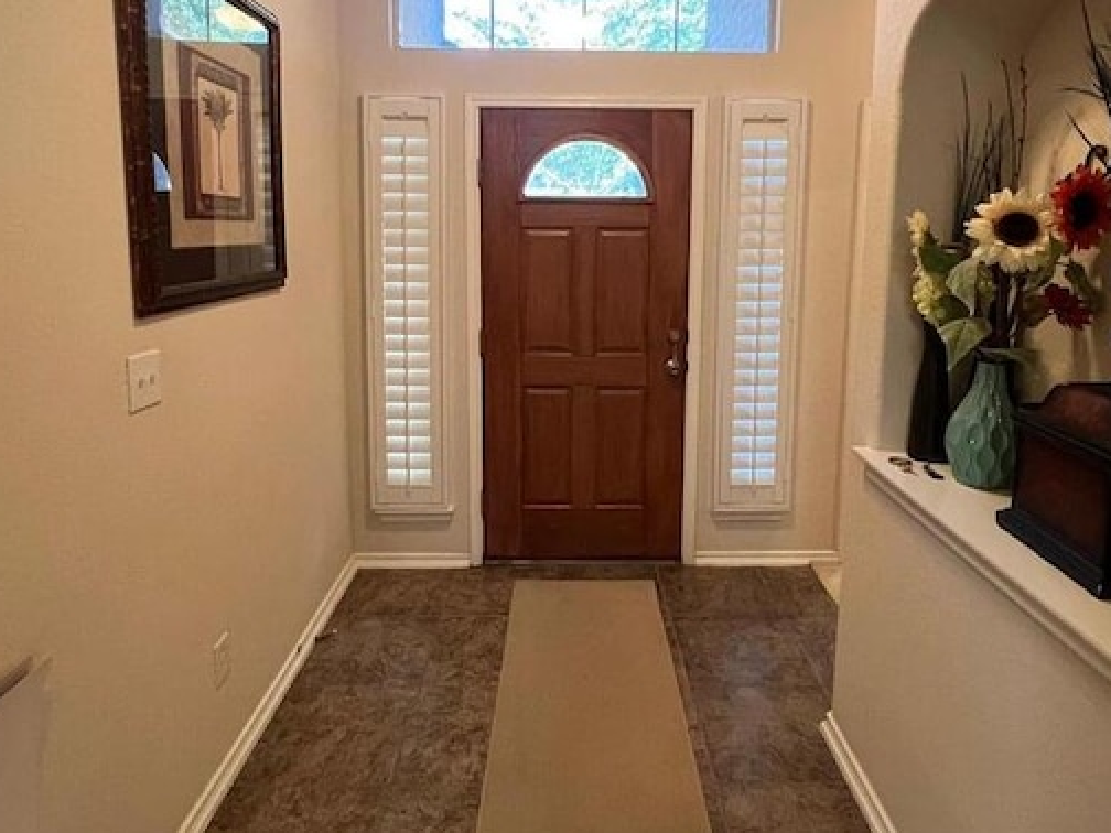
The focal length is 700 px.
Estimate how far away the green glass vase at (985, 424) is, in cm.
159.3
